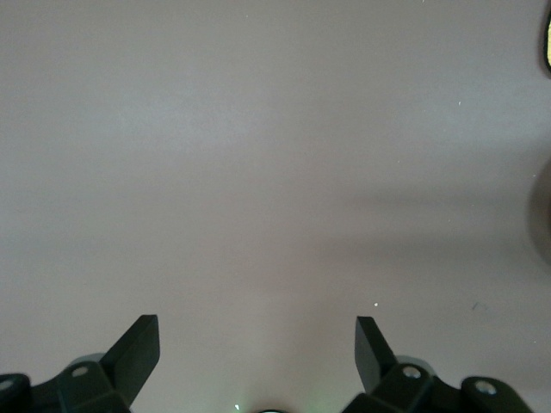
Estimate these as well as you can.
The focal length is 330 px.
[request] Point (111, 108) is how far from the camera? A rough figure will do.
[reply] 605 millimeters.
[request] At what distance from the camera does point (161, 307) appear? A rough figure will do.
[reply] 670 millimeters.
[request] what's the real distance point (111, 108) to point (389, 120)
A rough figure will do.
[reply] 501 millimeters.
